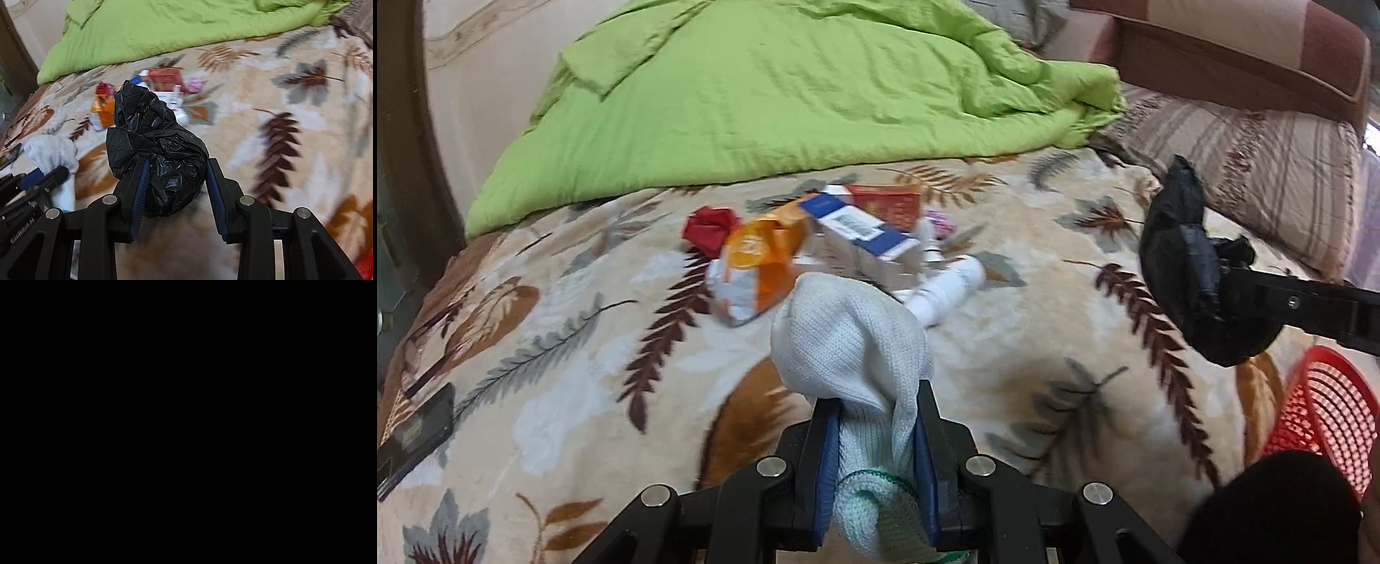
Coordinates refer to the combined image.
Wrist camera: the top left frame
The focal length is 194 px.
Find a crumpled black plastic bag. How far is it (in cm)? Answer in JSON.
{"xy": [154, 141], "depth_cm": 12.8}
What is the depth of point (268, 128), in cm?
25.2
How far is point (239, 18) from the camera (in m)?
0.52
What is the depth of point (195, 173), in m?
0.11
